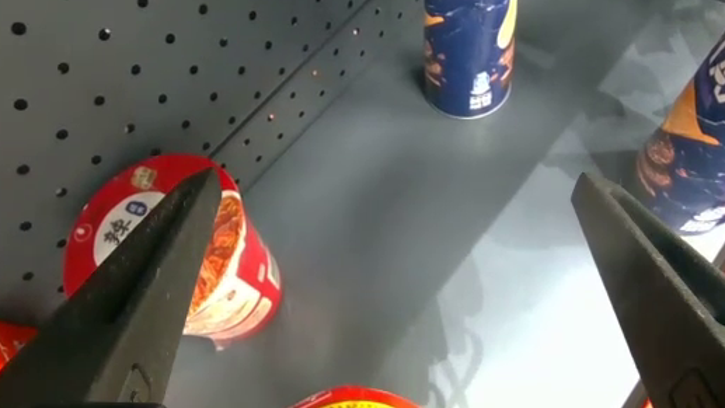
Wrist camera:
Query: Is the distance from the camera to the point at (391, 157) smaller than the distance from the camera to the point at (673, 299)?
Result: No.
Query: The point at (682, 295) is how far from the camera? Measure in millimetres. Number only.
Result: 83
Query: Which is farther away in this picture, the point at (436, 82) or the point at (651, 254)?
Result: point at (436, 82)
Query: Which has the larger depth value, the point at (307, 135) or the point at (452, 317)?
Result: point at (307, 135)
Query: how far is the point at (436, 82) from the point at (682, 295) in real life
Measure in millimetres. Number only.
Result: 268
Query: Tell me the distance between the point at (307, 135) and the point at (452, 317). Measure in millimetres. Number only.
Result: 174
